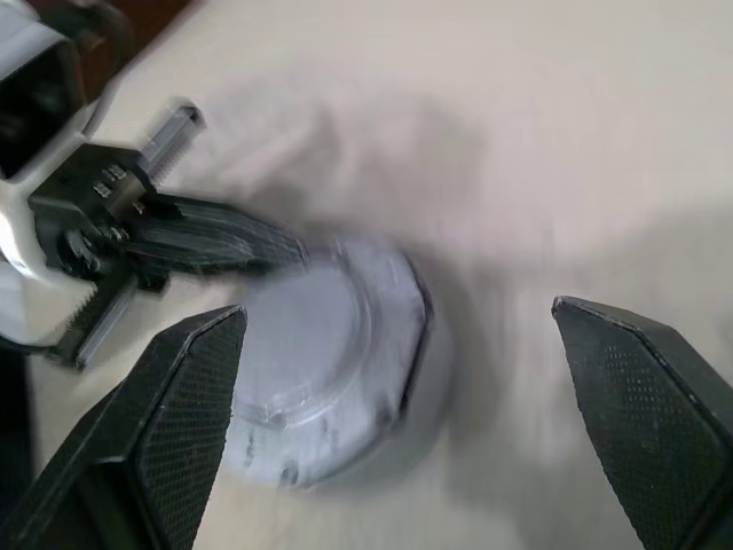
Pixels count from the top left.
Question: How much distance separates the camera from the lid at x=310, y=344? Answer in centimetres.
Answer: 13.4 centimetres

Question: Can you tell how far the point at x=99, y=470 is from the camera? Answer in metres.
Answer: 0.056 metres

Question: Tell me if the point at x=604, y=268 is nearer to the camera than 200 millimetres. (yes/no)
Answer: yes

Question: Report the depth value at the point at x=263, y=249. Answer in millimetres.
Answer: 152 millimetres

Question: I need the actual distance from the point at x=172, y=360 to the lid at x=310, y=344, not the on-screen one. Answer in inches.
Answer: 2.6 inches

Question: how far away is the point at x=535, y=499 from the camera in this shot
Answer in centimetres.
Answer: 13.6 centimetres

